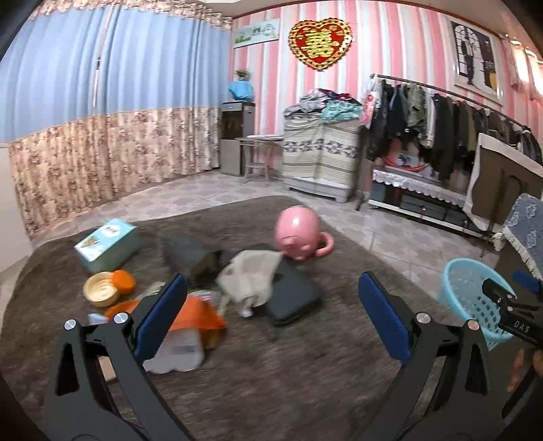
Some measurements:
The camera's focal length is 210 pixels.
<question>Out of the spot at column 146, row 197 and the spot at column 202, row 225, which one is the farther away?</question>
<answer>The spot at column 146, row 197.</answer>
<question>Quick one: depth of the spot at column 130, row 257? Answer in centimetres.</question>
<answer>Roughly 30cm.</answer>
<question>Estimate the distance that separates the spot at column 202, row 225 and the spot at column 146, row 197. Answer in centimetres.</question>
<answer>Roughly 197cm.</answer>
